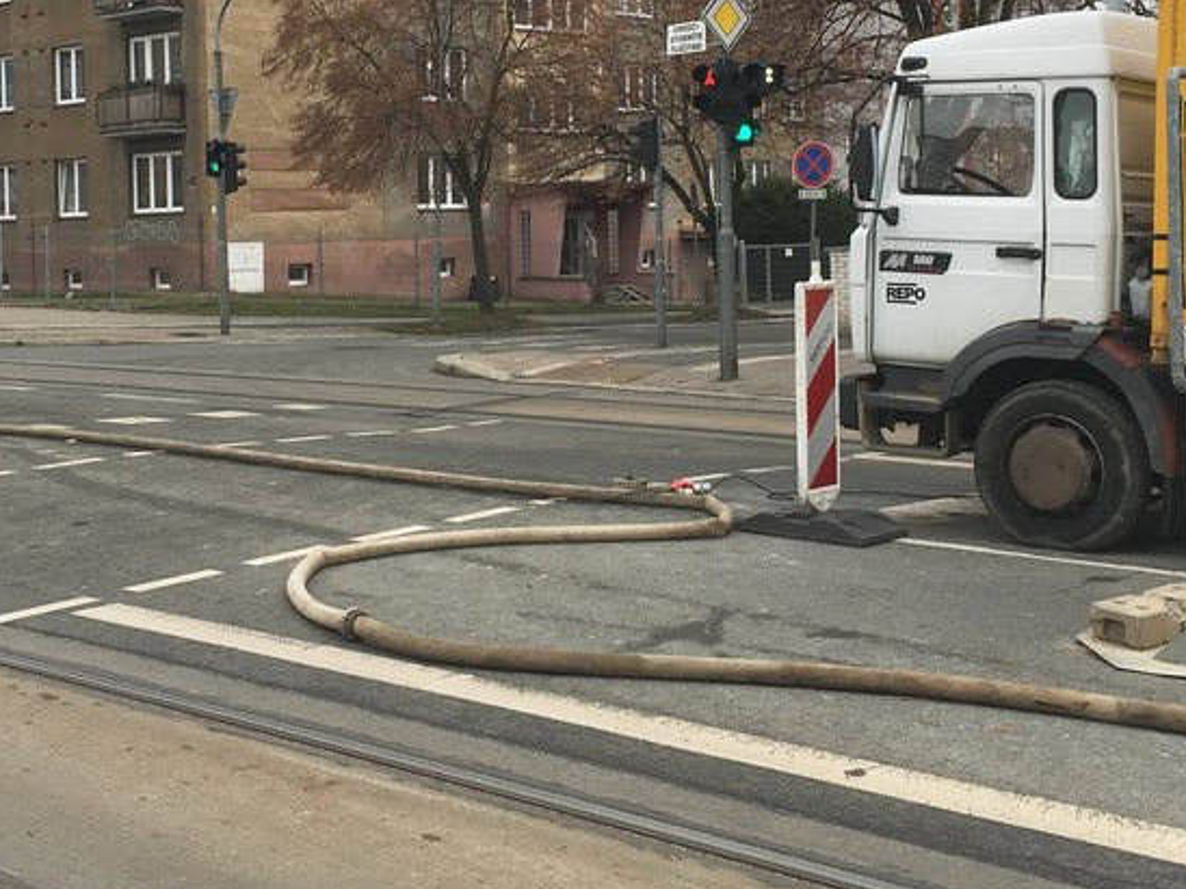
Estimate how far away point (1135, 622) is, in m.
6.664
